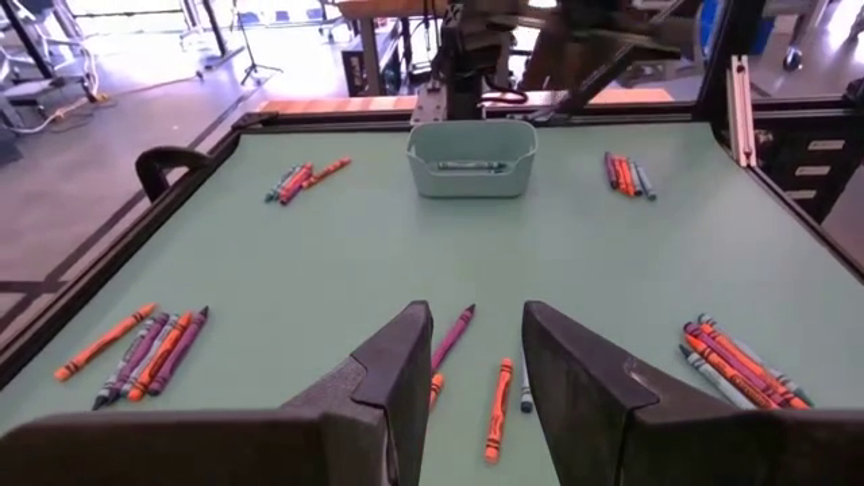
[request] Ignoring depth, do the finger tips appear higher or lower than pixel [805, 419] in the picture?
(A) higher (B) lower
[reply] A
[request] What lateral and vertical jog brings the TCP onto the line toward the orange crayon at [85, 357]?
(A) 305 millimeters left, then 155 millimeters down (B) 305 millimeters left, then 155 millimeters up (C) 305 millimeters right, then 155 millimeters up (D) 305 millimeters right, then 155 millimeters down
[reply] A
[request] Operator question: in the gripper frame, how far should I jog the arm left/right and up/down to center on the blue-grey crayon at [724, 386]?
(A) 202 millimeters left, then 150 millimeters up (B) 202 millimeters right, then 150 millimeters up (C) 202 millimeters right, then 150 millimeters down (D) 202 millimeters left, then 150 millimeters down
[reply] C
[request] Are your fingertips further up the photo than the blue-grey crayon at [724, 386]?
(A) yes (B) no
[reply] A
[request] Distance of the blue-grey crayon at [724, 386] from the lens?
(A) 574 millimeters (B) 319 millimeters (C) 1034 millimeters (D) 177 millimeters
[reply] B
